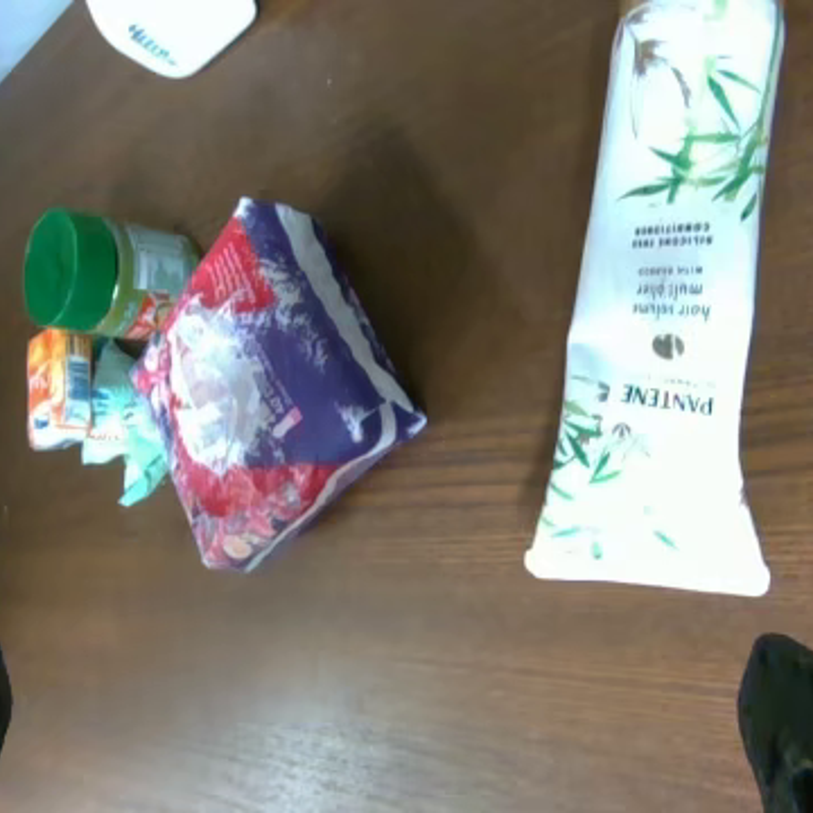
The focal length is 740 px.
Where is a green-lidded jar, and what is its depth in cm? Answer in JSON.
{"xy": [105, 269], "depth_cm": 39.1}
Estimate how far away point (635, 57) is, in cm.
22.2
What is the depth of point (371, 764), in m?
0.344
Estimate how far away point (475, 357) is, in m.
0.313
